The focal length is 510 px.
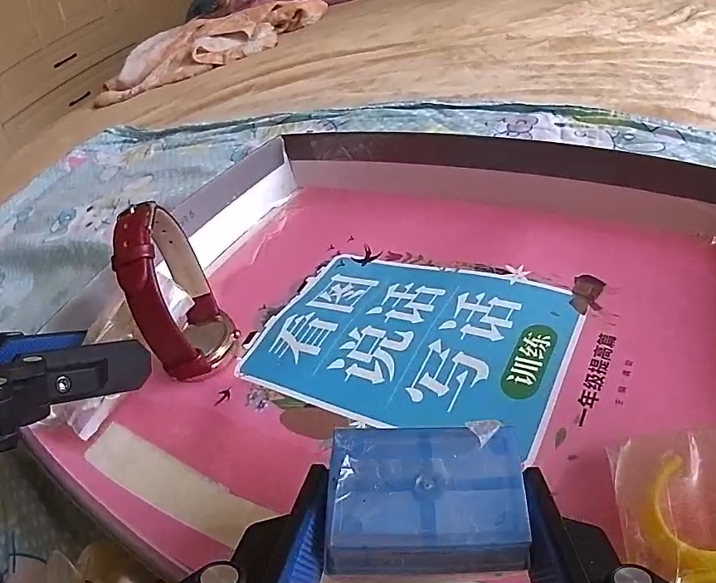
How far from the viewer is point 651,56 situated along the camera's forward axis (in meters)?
0.451

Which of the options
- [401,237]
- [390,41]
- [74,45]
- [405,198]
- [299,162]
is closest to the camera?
[401,237]

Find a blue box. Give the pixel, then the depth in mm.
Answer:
(427, 503), 95 mm

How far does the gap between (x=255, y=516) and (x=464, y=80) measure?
1.383 ft

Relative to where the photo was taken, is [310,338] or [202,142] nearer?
[310,338]

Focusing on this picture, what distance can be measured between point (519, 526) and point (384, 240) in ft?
0.587

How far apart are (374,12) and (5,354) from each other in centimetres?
103.9

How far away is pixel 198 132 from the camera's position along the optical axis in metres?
0.500

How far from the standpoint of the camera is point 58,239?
0.358 meters

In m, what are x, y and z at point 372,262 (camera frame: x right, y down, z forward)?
(0.007, -0.014, 0.240)

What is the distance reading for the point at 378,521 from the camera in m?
0.094

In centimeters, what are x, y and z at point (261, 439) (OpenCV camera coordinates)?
(-3.4, 5.0, 17.0)

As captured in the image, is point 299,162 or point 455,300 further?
point 299,162

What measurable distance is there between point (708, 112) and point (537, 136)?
0.544ft

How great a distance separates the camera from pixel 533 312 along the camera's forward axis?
18.4 centimetres

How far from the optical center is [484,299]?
0.642 feet

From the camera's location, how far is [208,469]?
16.5cm

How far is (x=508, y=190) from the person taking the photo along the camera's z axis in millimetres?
247
